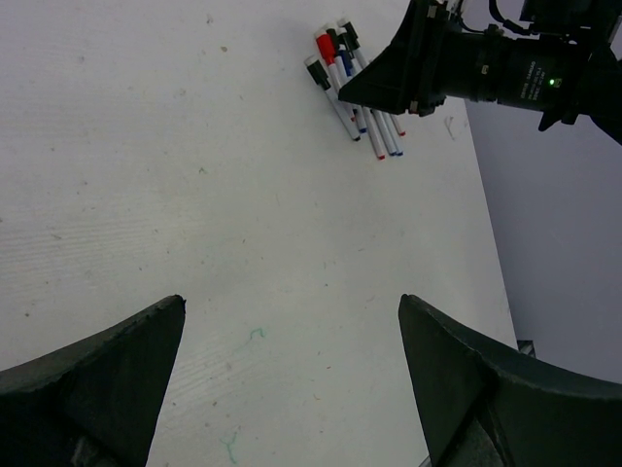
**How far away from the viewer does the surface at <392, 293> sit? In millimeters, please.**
The surface at <392, 293> sits about 475 mm away.

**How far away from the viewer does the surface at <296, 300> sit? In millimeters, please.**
The surface at <296, 300> sits about 369 mm away.

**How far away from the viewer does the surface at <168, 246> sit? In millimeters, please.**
The surface at <168, 246> sits about 290 mm away.

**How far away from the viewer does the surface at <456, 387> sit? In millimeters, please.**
The surface at <456, 387> sits about 92 mm away.

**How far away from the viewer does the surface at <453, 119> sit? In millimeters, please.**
The surface at <453, 119> sits about 679 mm away.

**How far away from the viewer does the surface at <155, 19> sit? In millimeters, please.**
The surface at <155, 19> sits about 310 mm away.

